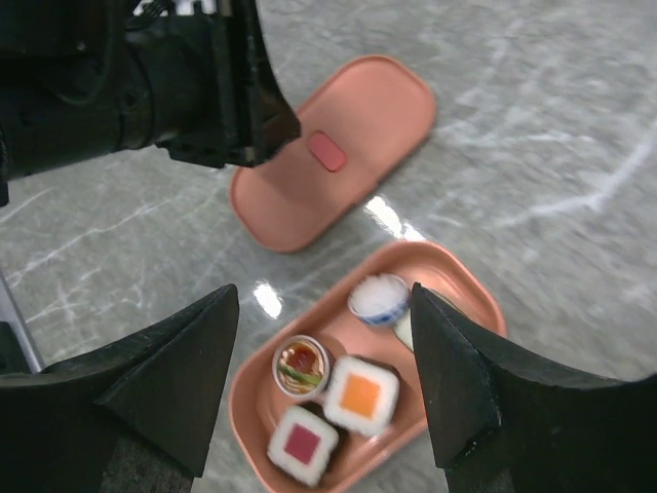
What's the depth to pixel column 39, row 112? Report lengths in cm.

15.5

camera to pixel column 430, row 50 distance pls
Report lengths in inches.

13.4

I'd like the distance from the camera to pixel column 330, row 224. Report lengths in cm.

33.0

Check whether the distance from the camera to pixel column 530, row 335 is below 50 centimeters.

yes

